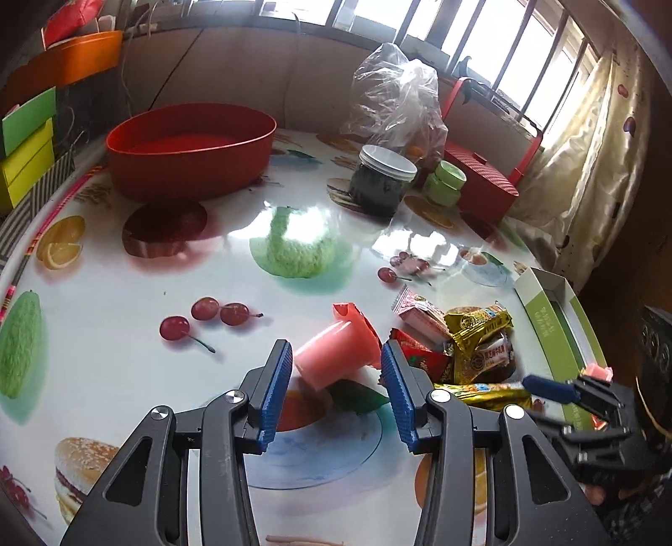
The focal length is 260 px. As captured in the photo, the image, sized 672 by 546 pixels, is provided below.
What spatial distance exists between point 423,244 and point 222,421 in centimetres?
26.8

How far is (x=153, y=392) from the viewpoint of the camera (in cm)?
10.9

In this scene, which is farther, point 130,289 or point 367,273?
point 367,273

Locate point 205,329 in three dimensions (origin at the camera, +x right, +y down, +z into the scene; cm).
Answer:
(-8.1, 3.0, 14.6)

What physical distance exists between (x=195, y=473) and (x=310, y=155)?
38.9 cm

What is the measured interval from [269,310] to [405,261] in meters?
0.143

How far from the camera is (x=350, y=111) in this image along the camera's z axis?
0.354m

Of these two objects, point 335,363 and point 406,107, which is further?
point 406,107

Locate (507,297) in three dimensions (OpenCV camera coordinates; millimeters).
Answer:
(218, 19, 270)

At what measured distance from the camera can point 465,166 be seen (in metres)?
0.355

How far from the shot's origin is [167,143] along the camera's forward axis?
27.8cm

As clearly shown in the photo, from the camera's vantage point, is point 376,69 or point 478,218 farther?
point 478,218

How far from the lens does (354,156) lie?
0.397 metres

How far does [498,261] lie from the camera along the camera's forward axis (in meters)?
0.320

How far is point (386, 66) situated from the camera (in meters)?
0.272

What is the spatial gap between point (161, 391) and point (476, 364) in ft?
0.697

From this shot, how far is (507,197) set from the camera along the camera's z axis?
14.49 inches

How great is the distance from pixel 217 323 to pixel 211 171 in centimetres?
14.2

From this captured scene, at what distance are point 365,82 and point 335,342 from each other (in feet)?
1.243

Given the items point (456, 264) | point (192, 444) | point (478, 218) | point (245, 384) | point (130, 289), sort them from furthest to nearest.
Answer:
point (478, 218) > point (456, 264) > point (130, 289) > point (245, 384) > point (192, 444)

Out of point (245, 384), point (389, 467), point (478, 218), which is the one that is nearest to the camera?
point (245, 384)

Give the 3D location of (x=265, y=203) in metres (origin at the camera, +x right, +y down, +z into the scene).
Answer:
(-0.069, -0.078, 0.243)

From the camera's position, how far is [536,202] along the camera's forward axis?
595 mm
